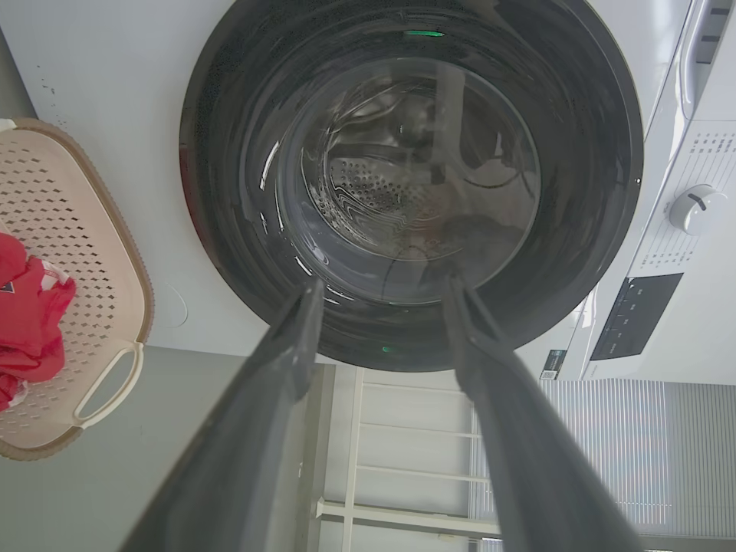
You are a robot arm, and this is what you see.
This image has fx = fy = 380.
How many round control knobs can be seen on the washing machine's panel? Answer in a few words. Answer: One knob
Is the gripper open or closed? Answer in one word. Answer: Open
Determine whether the point at 276,121 is positioned at a distance of less than 0.2 metres from the camera. Reply YES or NO. Answer: NO.
Tell me which of the point at 458,487 and the point at 402,219 sits nearer to the lens. Reply in plain English. Answer: the point at 402,219
Where along the depth axis is the spot seen at 590,191, counting from the camera? A rough figure will do. Reply in plain English. Answer: The camera is 0.37 metres from the spot seen at 590,191.
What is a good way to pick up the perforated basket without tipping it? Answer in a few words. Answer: Hold its handles, keep it level
Estimate depth: the point at 692,92. A rough figure will do. Reply in plain English. Answer: Roughly 0.34 metres from the viewpoint.
